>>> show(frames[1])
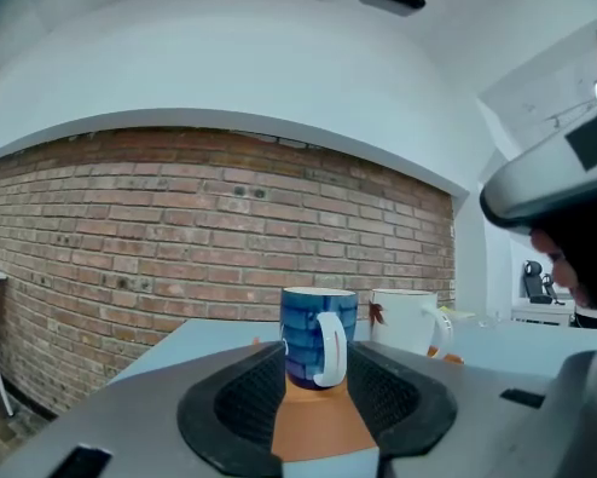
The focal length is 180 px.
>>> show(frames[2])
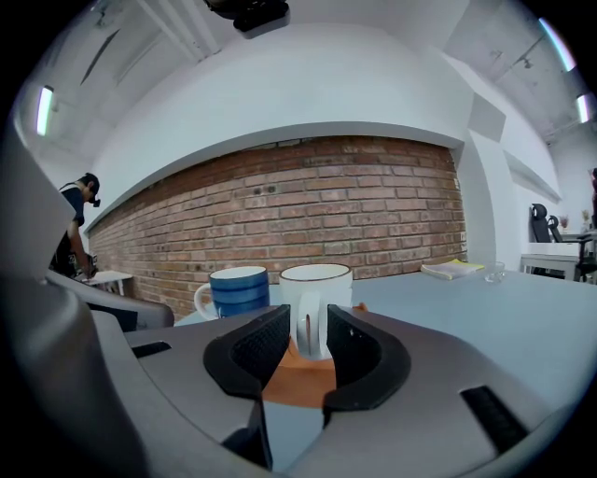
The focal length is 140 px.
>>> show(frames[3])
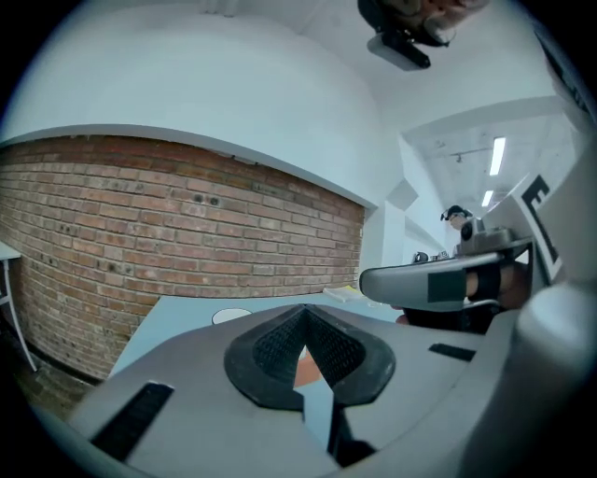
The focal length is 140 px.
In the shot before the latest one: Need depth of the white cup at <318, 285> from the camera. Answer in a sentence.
The distance from the camera to the white cup at <318, 285> is 11.2 cm.
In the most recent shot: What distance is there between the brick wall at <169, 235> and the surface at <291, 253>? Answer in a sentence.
The segment joining the brick wall at <169, 235> and the surface at <291, 253> has a length of 57.8 cm.
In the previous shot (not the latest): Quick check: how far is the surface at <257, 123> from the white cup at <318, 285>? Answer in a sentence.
The distance separating the surface at <257, 123> and the white cup at <318, 285> is roughly 67.0 cm.
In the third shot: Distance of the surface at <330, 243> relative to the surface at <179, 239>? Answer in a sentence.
The straight-line distance between the surface at <179, 239> and the surface at <330, 243> is 80.8 cm.
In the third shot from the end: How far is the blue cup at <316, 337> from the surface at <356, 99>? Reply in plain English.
Straight-line distance, the blue cup at <316, 337> to the surface at <356, 99>: 84.3 cm.
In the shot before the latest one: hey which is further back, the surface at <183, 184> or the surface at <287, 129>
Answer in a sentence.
Of the surface at <183, 184> and the surface at <287, 129>, the more remote from the camera is the surface at <183, 184>.
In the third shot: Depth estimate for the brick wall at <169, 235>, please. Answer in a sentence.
The brick wall at <169, 235> is at a depth of 45.2 cm.
